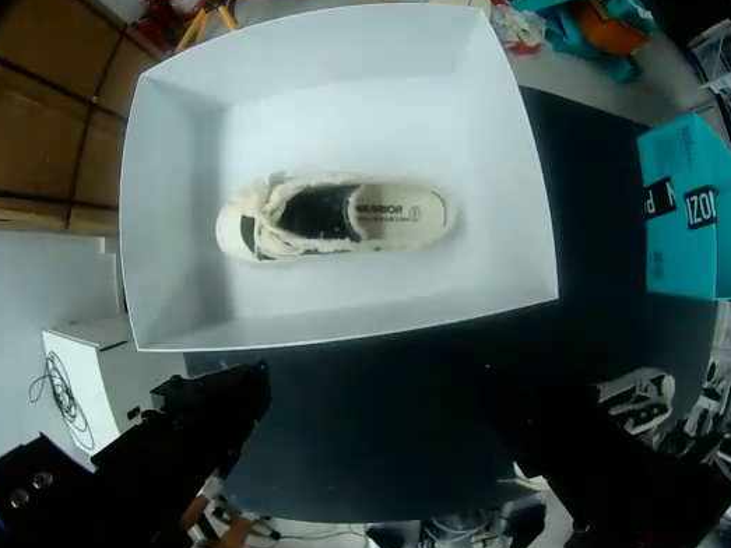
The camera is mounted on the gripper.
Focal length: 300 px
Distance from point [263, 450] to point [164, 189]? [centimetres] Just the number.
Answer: 37.4
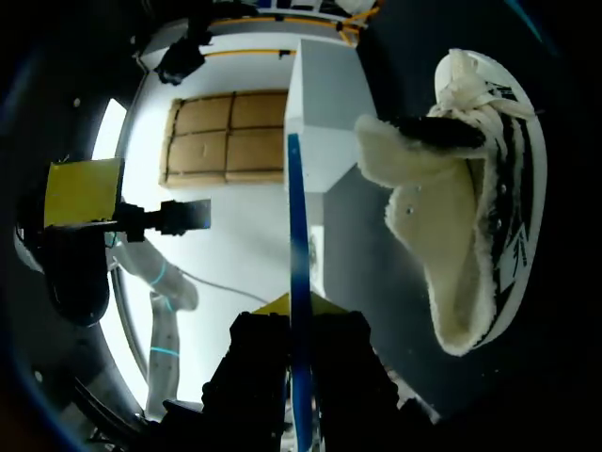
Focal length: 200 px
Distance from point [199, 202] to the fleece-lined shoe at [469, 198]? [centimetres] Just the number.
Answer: 21.3
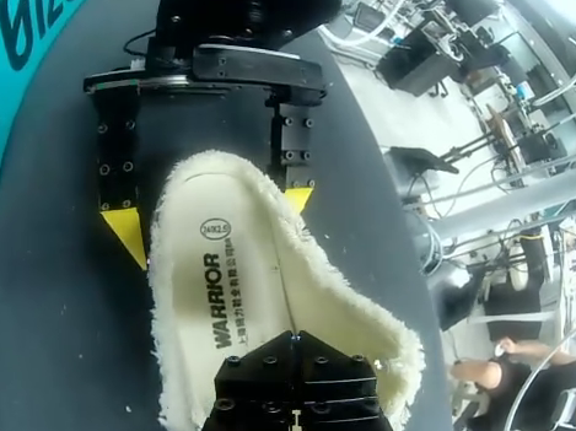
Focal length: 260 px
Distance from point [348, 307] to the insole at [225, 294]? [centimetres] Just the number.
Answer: 6.3
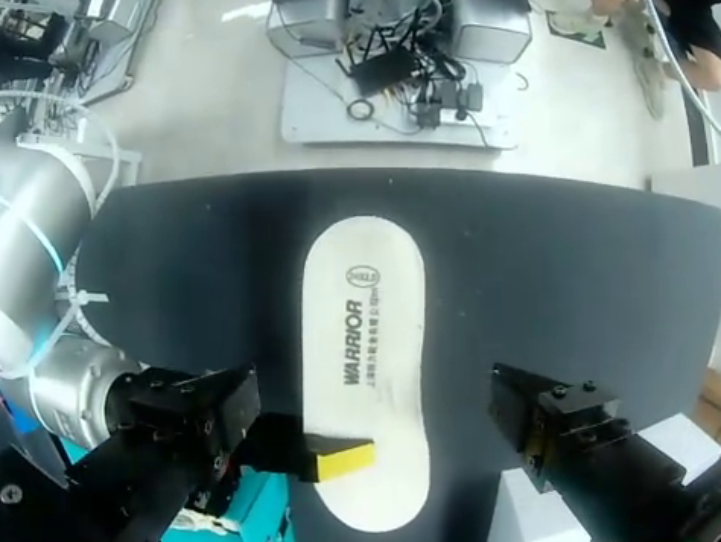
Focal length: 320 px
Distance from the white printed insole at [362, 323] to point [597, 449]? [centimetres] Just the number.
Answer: 13.6
